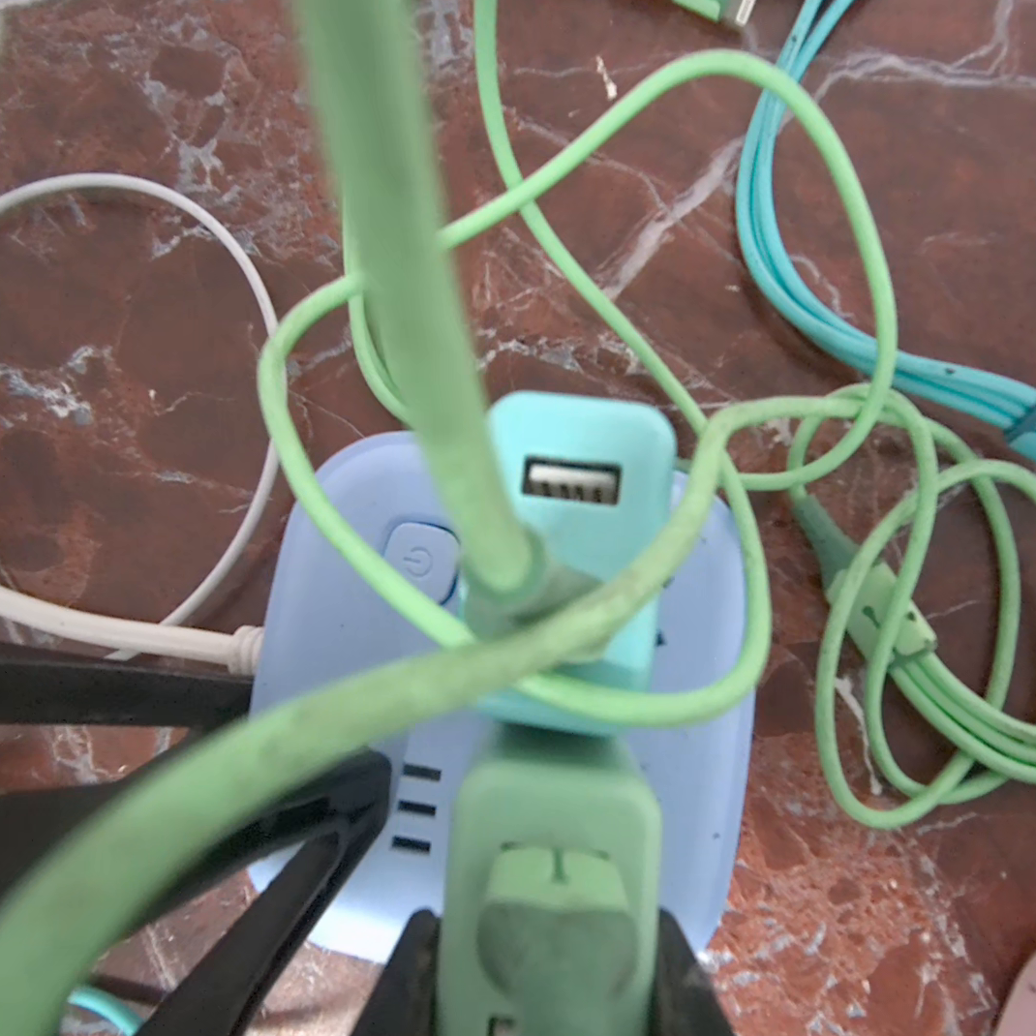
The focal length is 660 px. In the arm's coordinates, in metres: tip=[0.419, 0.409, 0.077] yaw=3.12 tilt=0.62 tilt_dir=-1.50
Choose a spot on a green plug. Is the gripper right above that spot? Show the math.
Green plug: pixel (551, 835)
Spot straight below the gripper: (523, 938)
Gap right in the image ≈ 0.005 m
Gap up in the image ≈ 0.017 m
Image right, in the arm's axes = (cos(yaw), sin(yaw)) = (cos(3.12), sin(3.12)) = (-1.000, 0.022)
Image up, in the arm's axes = (-sin(yaw), cos(yaw)) = (-0.022, -1.000)
Move = gap right * image right + gap up * image up = 0.005 * (-1.000, 0.022) + 0.017 * (-0.022, -1.000) = (-0.005, -0.017) m
New position = tip + move = (0.419, 0.409) + (-0.005, -0.017) = (0.414, 0.392) m
Length of the move = sqrt((-0.005)^2 + (-0.017)^2) = 0.018 m
Lined up (within 0.02 m)? 0.018 < 0.02, so yes
